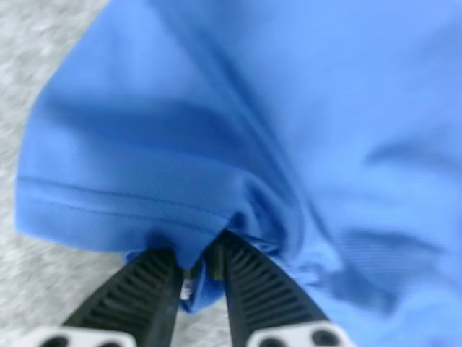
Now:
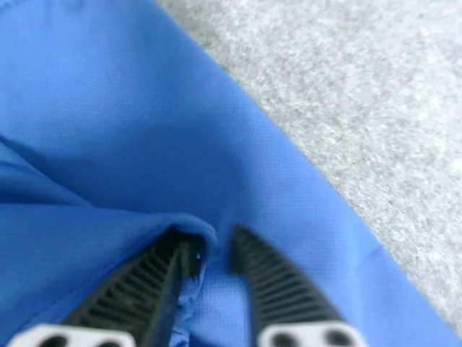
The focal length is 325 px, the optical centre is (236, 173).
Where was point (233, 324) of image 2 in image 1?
[449, 226]
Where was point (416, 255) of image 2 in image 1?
out of view
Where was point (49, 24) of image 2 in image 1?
out of view
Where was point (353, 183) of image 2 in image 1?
out of view
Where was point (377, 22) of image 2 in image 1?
out of view
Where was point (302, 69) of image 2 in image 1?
out of view
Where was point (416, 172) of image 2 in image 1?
out of view
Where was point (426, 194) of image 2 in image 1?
out of view
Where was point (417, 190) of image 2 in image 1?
out of view
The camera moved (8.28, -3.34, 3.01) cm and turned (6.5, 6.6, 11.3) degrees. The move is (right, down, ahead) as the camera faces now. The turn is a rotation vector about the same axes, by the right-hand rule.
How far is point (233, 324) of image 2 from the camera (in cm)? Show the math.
Same point in image 1: (449, 226)
Lens distortion: small
Without the rotation = (449, 226) rotated by (-6.5, -6.6, -11.3) degrees = (412, 222)
Disparity in x = 412 - 233 = 179 px
Pixels from centre = 412 - 236 = 176 px
Depth = (focal length × move right - pixels from centre × move ahead) / disparity = (325 × 8.28 - 176 × 3.01) / 179 = (2691 - 529.76) / 179 = 2161.24 / 179 = 12.1 cm
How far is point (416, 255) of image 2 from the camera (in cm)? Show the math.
Same point in image 1: out of view, so can't triangulate
Depth ≈ 16.1 cm
